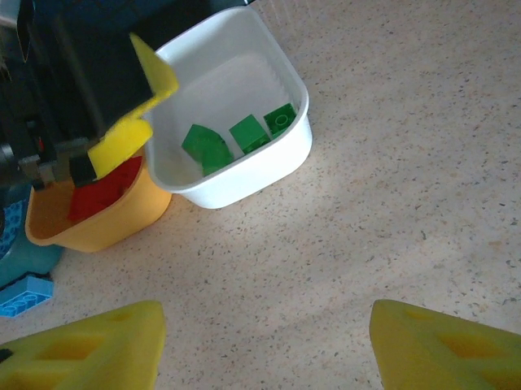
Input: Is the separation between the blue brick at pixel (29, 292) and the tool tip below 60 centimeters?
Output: yes
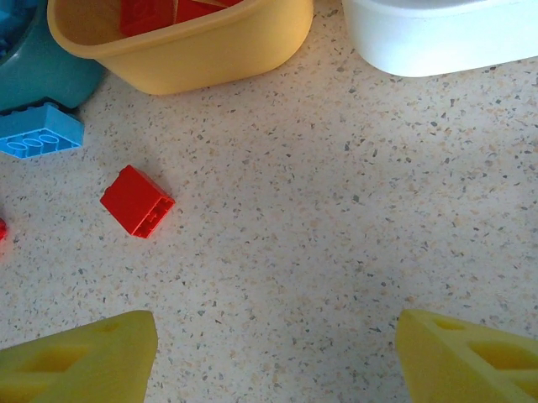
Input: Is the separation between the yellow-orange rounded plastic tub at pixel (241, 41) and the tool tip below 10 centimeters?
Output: no
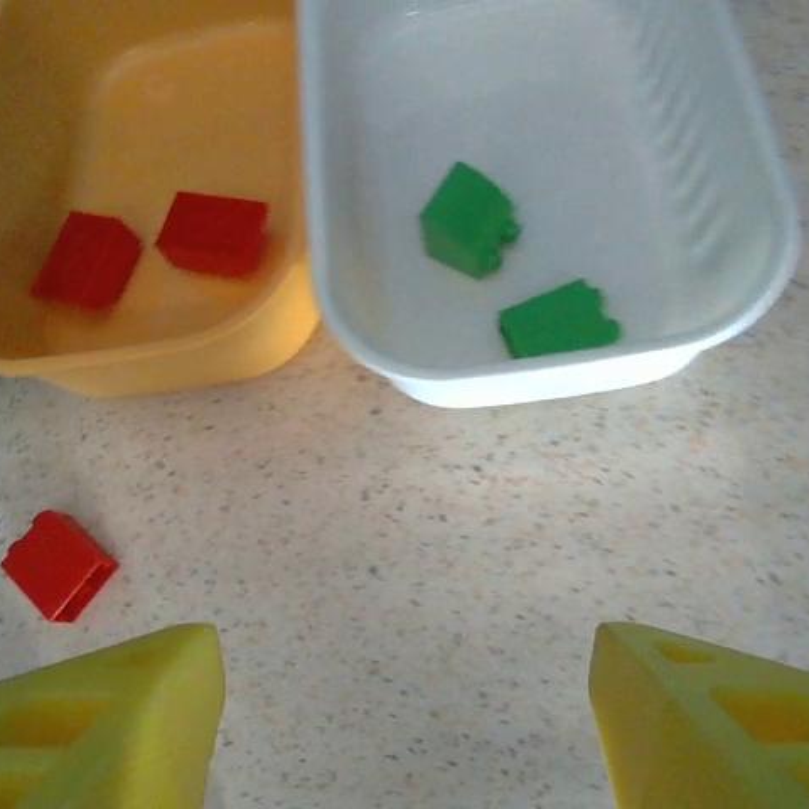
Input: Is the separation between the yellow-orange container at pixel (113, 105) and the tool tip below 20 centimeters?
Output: no
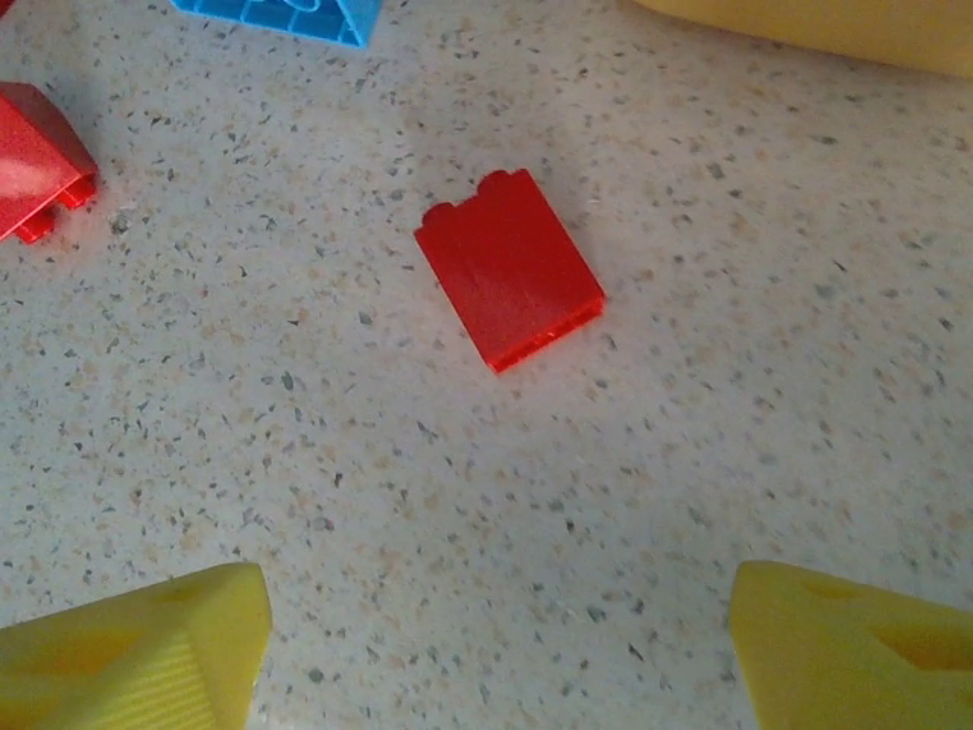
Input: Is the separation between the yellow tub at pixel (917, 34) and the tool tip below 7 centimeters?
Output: no
